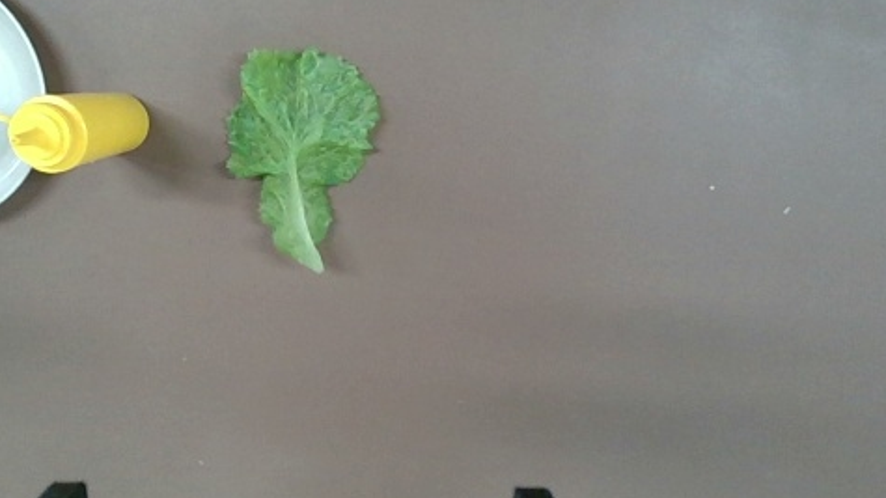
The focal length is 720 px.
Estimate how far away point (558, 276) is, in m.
0.596
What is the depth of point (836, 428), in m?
0.618
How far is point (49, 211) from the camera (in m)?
0.593
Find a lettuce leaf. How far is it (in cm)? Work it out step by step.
Position in the image: (303, 122)
Endpoints: (262, 219), (328, 55)
Span in the image = √((328 − 262)² + (219 − 55)²) = 177 px
Physical span ≈ 13.9 cm
Depth = focal length × physical span / span in the image = 720 × 13.9 / 177 = 56.5 cm
